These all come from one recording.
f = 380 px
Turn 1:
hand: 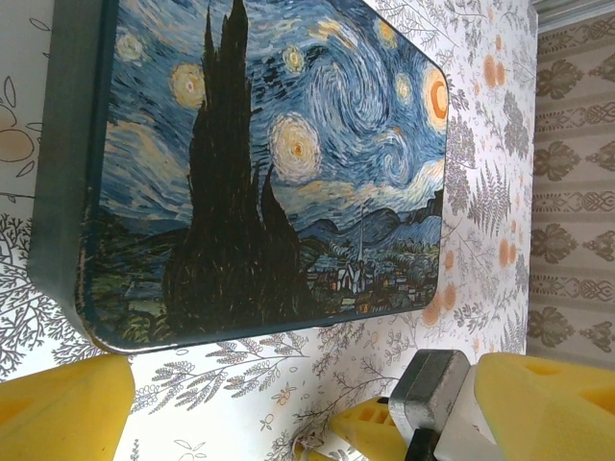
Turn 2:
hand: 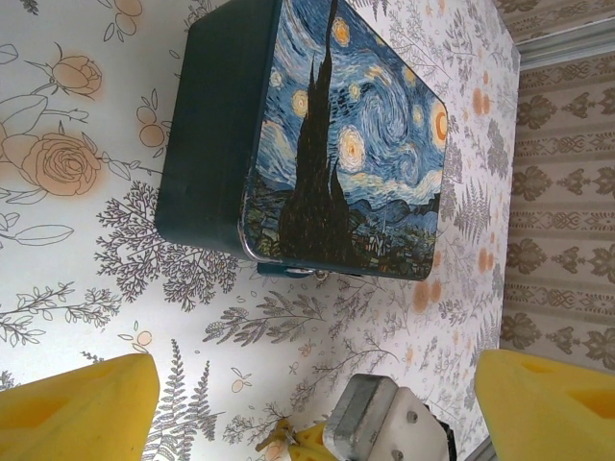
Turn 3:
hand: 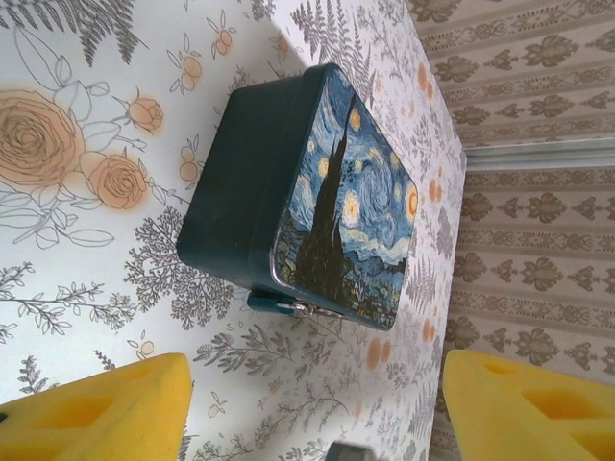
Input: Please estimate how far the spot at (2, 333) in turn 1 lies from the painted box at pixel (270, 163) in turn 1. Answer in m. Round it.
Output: ~0.11 m
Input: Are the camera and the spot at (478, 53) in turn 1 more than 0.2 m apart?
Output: yes
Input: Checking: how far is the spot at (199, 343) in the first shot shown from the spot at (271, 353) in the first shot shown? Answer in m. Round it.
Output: Close to 0.12 m.
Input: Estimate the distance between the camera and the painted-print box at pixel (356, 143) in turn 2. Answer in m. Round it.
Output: It's 0.19 m away.
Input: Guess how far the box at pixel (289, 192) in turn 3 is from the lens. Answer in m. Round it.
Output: I'd estimate 0.18 m.
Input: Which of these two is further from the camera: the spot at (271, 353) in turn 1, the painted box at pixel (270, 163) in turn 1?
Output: The spot at (271, 353) in turn 1 sits farther back.
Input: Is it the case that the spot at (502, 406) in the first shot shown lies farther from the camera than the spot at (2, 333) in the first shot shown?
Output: no
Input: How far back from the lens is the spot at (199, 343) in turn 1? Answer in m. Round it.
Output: I'd say 0.10 m.
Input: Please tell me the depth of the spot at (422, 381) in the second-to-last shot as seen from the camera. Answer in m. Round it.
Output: Around 0.44 m.
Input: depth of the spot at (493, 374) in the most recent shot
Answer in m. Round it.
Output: It's 0.08 m away.
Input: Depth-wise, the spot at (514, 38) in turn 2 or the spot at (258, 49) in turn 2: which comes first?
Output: The spot at (258, 49) in turn 2 is nearer.
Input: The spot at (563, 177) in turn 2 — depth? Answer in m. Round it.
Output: I'd estimate 0.68 m.
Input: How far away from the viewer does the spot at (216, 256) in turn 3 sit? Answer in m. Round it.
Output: That's 0.20 m.
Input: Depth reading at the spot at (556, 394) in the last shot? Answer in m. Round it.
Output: Estimated at 0.07 m.
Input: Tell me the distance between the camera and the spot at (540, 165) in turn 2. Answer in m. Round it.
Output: Around 0.71 m.
